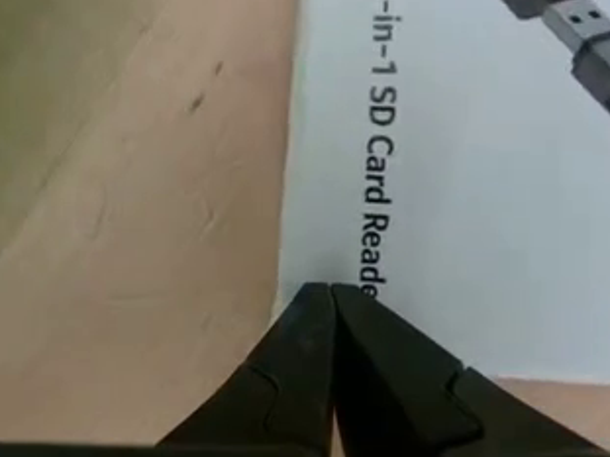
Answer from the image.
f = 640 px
the surface at (126, 240) distance to camera = 105mm
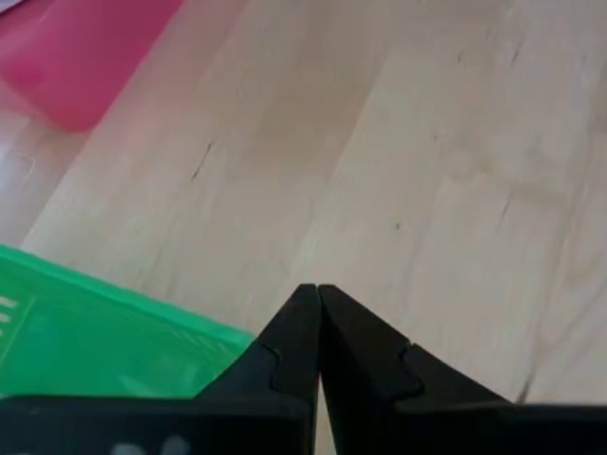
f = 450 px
the surface at (235, 177) distance to camera = 220mm
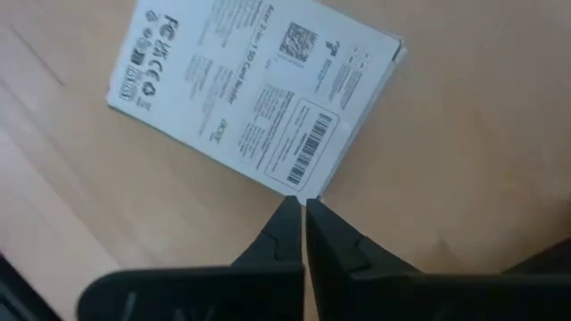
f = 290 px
the surface at (57, 288) distance to camera = 204mm
